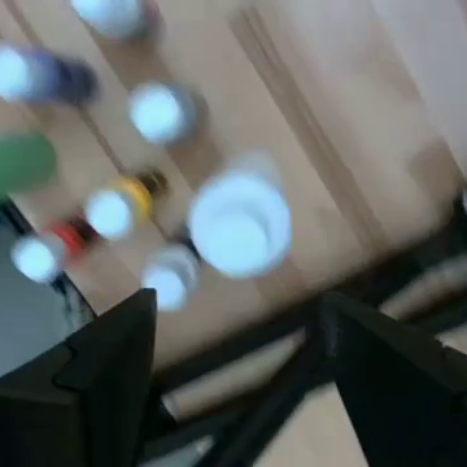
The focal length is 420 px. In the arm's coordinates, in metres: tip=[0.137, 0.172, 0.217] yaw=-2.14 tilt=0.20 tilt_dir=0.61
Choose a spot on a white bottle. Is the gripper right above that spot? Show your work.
White bottle: at (240, 212)
Spot straight below the gripper: (259, 231)
Error right in the picture ≈ -0.009 m
Error up in the picture ≈ 0.006 m
Picture right, in the arm's axes = (cos(yaw), sin(yaw)) = (cos(-2.14), sin(-2.14)) = (-0.539, -0.842)
Picture up, in the arm's axes = (-sin(yaw), cos(yaw)) = (0.842, -0.539)
Move = error right * picture right + error up * picture up = -0.009 * (-0.539, -0.842) + 0.006 * (0.842, -0.539) = (0.010, 0.004) m
Goal = tip + move = (0.137, 0.172) + (0.010, 0.004) = (0.147, 0.176) m
Length of the move = sqrt(0.010^2 + 0.004^2) = 0.011 m
Lined up (within 0.02 m)? 0.011 < 0.02, so yes
